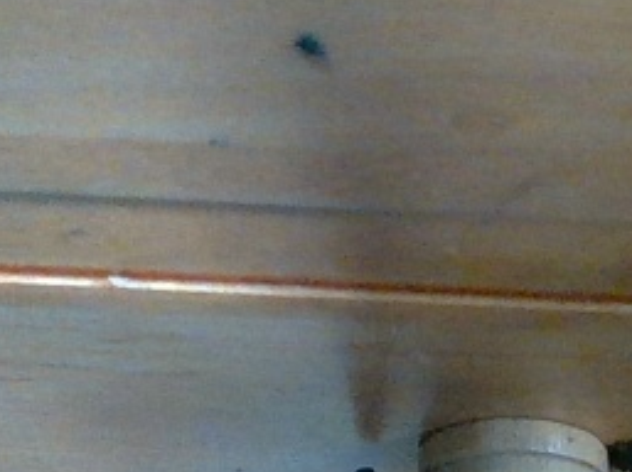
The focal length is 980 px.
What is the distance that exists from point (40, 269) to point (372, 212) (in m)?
0.023

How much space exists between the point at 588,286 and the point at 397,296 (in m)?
0.013

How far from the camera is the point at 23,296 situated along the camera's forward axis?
70mm

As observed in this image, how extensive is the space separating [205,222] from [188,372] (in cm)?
2.2

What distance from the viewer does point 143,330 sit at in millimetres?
73

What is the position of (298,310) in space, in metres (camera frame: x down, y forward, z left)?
(0.005, 0.070, 0.001)

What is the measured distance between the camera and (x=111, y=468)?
0.329ft

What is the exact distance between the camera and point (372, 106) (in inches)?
2.04

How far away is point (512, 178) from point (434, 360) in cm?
2.5

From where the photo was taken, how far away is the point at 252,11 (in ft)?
0.154

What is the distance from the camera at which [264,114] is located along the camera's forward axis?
0.053 m

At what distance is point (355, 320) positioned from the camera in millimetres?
71

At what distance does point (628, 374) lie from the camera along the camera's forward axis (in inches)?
2.99

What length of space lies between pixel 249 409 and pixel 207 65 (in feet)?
0.141

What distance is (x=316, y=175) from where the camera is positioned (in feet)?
0.187

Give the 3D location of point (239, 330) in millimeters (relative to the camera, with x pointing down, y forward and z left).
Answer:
(7, 73, 6)

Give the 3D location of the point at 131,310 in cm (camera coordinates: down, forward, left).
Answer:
(0.5, 7.1, 1.3)

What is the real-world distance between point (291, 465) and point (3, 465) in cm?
2.9
